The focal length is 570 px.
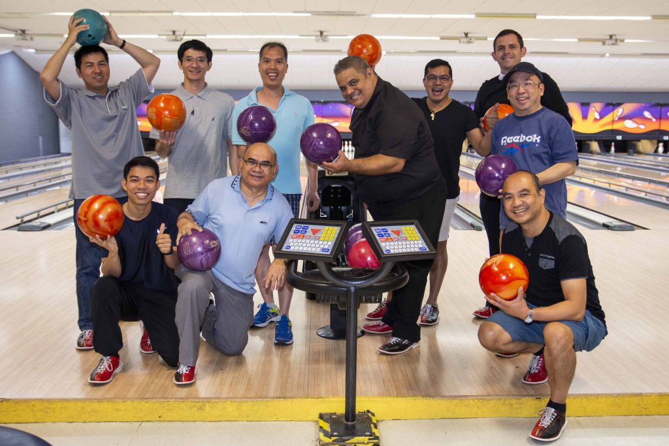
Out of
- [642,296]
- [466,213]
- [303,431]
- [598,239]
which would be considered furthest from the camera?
[466,213]

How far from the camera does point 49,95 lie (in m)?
2.46

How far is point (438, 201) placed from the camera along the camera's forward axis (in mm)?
2484

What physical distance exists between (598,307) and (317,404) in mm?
1111

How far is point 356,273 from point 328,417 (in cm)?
52

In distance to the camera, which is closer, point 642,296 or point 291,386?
point 291,386

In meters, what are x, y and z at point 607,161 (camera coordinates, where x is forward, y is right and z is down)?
(12.65, 6.06, -1.36)

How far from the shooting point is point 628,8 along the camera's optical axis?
763 cm

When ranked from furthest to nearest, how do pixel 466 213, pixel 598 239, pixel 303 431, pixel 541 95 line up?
pixel 466 213, pixel 598 239, pixel 541 95, pixel 303 431

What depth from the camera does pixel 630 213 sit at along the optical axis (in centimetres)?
639

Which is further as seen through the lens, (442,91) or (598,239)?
(598,239)

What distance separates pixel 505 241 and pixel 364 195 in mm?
632

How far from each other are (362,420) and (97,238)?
3.86ft

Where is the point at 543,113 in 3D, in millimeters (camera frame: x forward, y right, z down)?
(2385, 872, -456)

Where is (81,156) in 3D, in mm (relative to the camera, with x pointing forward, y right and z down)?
(2480, -1097, -289)

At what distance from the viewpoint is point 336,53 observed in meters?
11.6

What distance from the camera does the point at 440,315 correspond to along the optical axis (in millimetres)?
3088

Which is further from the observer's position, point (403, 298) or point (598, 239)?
point (598, 239)

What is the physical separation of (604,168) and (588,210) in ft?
17.6

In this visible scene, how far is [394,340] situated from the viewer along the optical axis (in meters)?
2.54

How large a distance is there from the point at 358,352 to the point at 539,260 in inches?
35.2

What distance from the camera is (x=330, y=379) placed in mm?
2250

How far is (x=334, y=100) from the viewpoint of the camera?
14438 millimetres
